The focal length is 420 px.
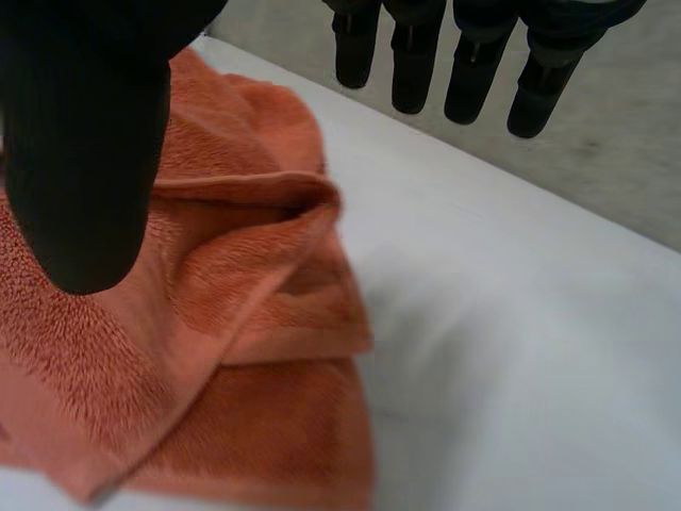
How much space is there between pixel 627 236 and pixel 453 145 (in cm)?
26.6

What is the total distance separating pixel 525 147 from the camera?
0.584m

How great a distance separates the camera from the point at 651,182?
0.508 metres

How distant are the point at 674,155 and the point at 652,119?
4.9 centimetres

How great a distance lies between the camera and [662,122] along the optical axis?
0.486 meters

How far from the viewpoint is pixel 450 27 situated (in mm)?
599

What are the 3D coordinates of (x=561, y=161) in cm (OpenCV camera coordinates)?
(30.2, -12.2, 56.1)

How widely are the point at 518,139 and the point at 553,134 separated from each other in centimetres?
4.5

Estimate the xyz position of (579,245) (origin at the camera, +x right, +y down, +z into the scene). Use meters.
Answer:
(0.244, -0.007, 0.419)

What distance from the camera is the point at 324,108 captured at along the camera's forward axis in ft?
2.095

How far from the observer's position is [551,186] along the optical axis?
22.73 inches

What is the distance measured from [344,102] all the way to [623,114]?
395mm

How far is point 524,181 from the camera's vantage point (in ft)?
1.929

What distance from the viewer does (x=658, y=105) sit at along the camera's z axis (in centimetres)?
48.4

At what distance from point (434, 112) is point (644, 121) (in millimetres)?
272

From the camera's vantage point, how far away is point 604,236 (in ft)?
1.552

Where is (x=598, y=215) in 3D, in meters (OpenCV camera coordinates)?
(0.344, -0.048, 0.547)
